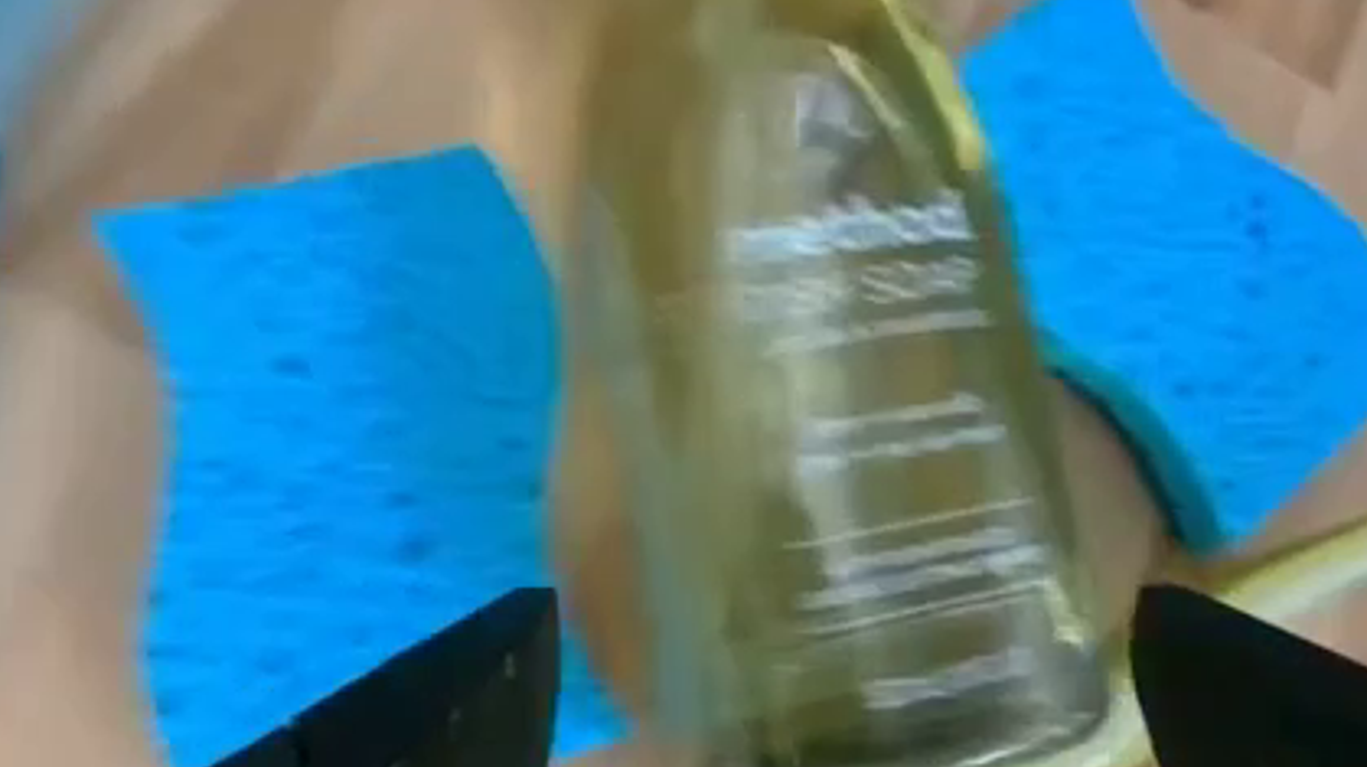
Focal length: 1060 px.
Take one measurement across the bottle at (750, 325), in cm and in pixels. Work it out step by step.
True size ≈ 6.1 cm
Endpoints: (597, 363), (1015, 261)
Size in pixels = √((1015 - 597)² + (363 - 261)²) = 430 px
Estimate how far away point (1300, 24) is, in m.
0.240
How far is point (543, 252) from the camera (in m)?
0.184
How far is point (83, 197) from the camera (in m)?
0.185
